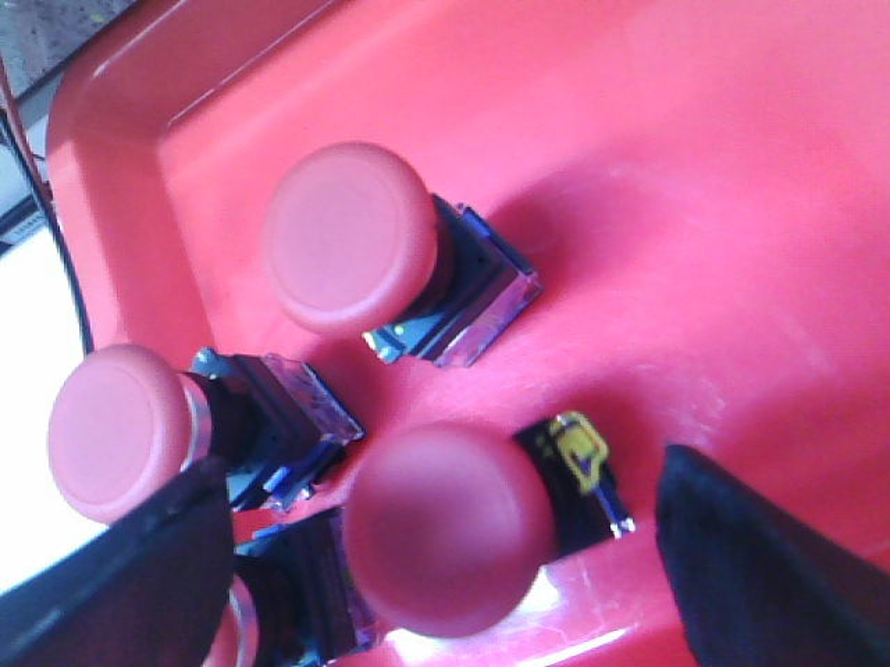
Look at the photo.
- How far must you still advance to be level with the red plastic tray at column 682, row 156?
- 9.3 cm
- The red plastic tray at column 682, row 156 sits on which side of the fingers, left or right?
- right
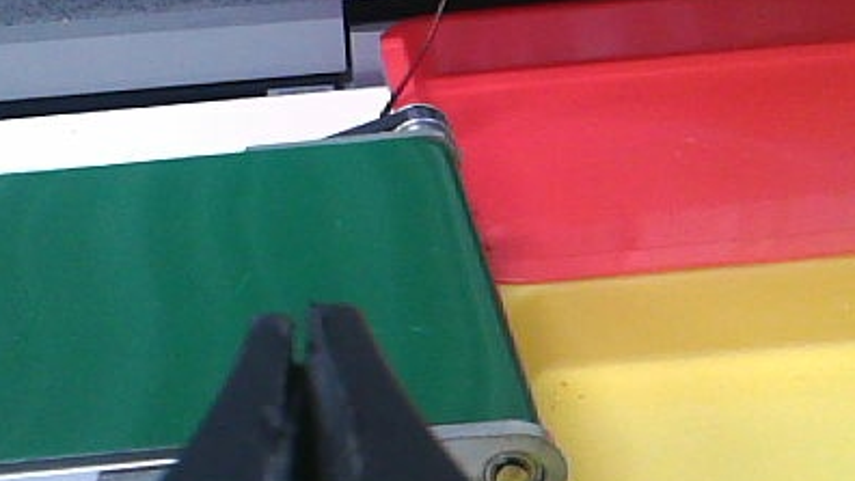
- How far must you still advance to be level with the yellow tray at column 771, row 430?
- 18.6 cm
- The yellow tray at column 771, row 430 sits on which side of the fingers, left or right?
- right
